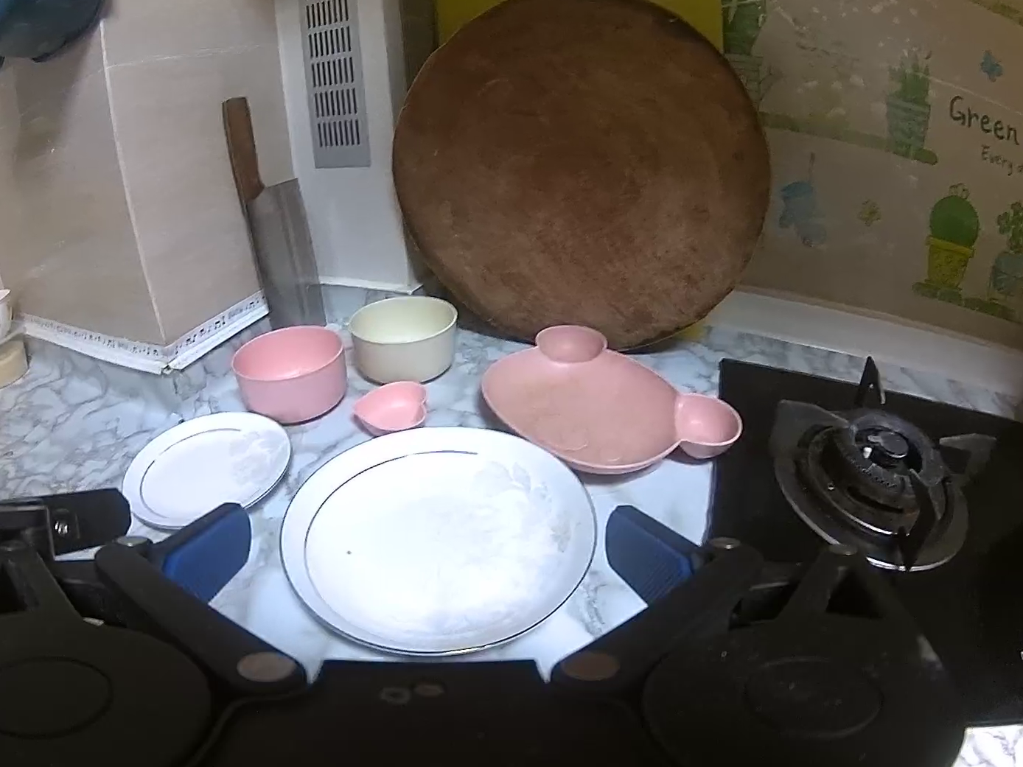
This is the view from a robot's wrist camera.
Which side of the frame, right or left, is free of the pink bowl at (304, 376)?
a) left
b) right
b
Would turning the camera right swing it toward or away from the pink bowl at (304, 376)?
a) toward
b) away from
b
